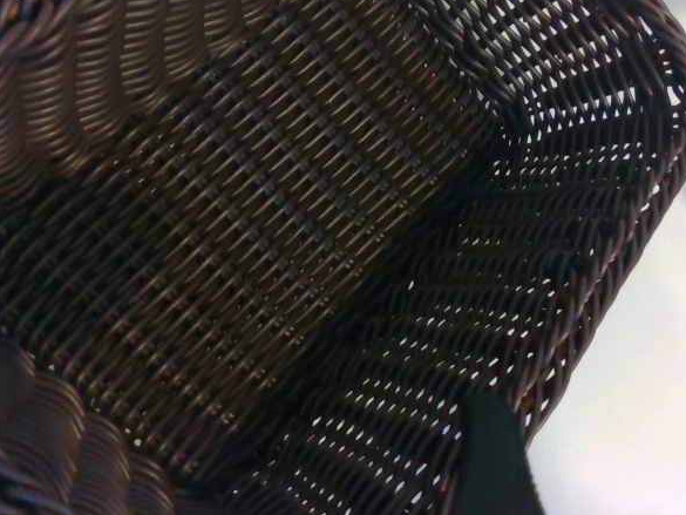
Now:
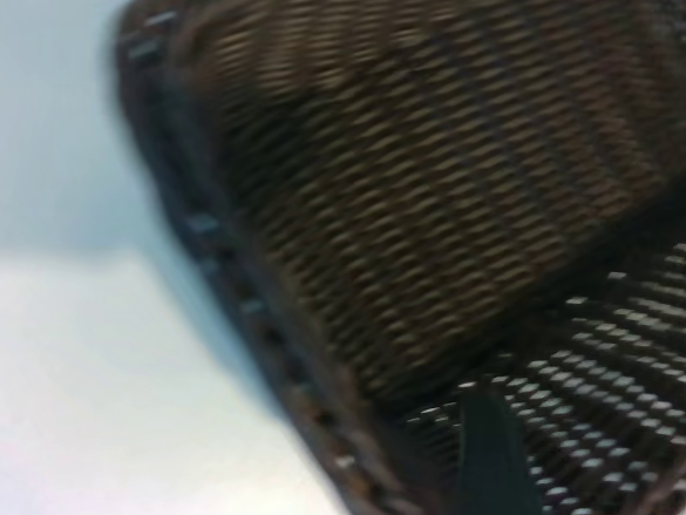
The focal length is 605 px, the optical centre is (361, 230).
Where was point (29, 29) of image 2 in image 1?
out of view
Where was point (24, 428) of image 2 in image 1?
out of view
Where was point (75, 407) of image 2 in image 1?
out of view
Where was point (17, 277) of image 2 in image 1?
out of view
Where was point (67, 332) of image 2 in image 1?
out of view
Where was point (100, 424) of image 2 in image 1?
out of view
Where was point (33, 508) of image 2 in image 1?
out of view
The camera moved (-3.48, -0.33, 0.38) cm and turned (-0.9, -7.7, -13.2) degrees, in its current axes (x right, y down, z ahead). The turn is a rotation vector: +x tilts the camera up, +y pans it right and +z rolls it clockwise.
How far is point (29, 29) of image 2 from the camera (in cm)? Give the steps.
Match in image 1: out of view, so can't triangulate
Depth by eye ≈ 23.8 cm
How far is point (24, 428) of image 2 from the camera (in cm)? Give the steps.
Match in image 1: out of view, so can't triangulate
Depth by eye ≈ 23.5 cm
